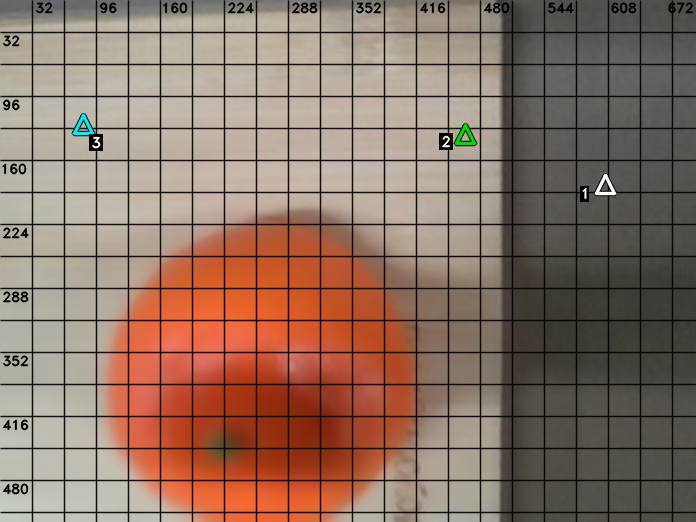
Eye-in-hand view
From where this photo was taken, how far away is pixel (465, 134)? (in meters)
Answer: 0.233
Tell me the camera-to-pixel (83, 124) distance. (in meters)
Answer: 0.246
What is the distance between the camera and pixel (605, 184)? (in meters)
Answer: 0.246
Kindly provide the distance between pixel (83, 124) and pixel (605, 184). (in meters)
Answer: 0.138
